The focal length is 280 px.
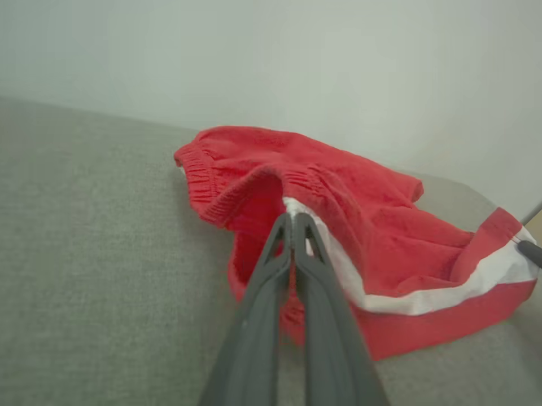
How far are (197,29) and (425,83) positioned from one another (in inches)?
18.99

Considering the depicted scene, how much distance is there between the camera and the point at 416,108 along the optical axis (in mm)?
623

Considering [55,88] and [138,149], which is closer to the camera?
[138,149]

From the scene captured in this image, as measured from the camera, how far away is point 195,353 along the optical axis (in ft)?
0.446

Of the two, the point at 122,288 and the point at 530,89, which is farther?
the point at 530,89

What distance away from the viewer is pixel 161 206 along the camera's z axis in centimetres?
20.9

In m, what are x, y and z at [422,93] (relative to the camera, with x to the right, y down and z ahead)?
(0.342, -0.249, 0.604)

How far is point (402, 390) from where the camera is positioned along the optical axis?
0.156 metres

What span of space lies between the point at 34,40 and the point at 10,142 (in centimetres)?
27.3

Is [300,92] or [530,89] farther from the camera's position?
[530,89]

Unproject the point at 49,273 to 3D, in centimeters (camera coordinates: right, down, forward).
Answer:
(-11.5, 3.7, 14.4)

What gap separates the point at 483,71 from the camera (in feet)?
2.021

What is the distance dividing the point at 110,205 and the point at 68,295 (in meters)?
0.072

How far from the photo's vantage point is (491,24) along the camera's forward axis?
1.805 ft

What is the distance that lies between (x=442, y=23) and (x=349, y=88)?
223 millimetres

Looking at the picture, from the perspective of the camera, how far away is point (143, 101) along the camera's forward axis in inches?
18.45

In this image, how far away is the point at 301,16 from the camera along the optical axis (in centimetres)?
45.6

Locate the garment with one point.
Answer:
[356, 225]
